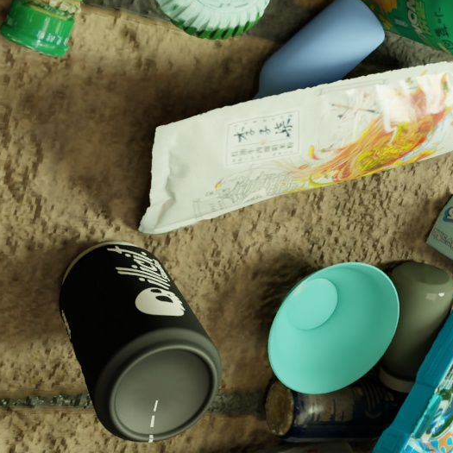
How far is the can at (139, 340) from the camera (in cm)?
53.4
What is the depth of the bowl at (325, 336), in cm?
67.1
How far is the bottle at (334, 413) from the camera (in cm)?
71.5
